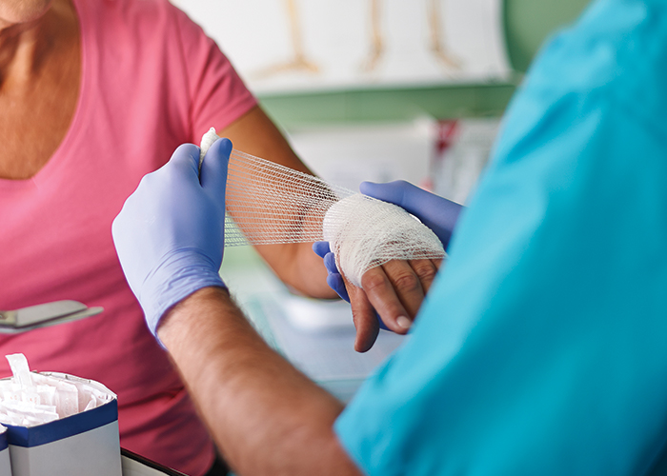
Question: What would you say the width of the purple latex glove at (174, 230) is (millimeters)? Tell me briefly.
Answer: Maybe 86 mm.

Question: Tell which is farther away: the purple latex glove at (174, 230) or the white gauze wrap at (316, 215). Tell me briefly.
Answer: the white gauze wrap

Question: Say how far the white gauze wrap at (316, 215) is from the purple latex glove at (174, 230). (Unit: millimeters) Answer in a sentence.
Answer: I'd say 193 mm.

